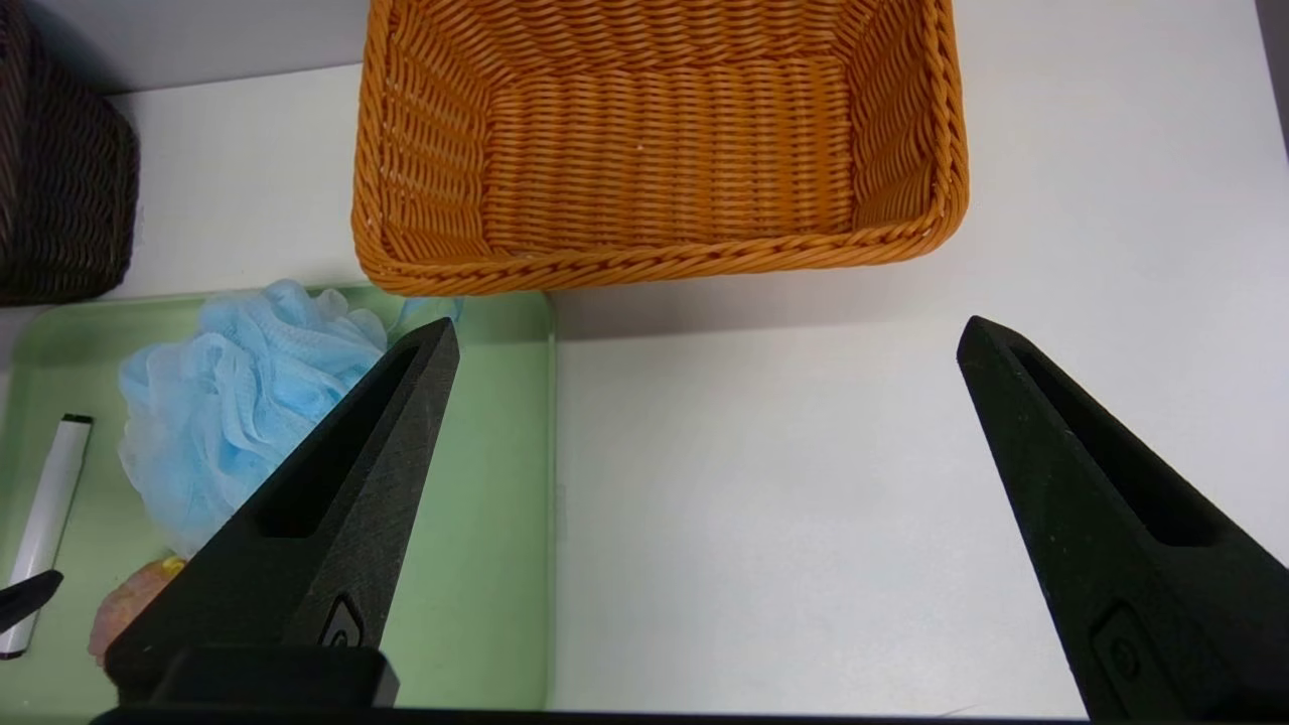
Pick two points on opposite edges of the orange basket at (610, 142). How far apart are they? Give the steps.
Actual size ≈ 29.6 cm
Opposite edges: (357, 147), (965, 147)
Size in pixels = 965 − 357 = 608 px
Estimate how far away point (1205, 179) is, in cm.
35.9
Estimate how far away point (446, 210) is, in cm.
38.3
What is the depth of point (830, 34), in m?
0.381
